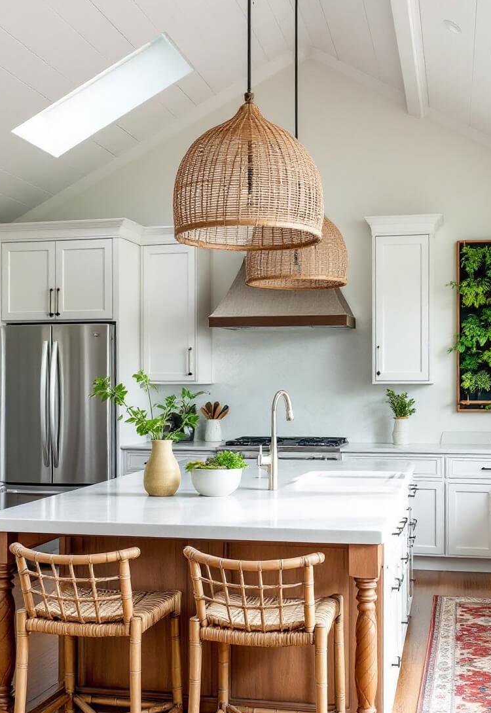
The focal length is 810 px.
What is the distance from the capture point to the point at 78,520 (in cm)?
272

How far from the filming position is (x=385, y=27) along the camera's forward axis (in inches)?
207

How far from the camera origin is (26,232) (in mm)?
6023

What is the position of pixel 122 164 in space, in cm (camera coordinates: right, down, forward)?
(-99, -154, 666)

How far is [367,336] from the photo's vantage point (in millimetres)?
6219

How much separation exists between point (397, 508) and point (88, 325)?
3364mm

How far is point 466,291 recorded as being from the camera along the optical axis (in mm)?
5962

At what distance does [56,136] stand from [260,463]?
3.39 metres

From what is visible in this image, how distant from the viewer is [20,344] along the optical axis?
5.94 metres

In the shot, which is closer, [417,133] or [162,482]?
[162,482]

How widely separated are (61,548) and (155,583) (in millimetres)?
414

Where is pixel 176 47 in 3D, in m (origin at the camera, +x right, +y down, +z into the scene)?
(-0.45, -2.04, 5.48)

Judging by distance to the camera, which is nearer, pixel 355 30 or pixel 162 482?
pixel 162 482

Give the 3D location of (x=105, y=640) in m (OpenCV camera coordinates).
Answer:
(-0.52, 1.07, 3.01)

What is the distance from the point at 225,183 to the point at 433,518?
3597 millimetres

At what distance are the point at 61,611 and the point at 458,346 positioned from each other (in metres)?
4.14

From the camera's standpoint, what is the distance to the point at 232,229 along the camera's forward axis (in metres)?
3.29

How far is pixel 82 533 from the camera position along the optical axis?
2701 millimetres

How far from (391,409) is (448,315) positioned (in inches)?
32.7

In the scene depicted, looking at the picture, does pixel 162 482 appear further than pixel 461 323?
No

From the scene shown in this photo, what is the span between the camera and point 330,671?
278 cm
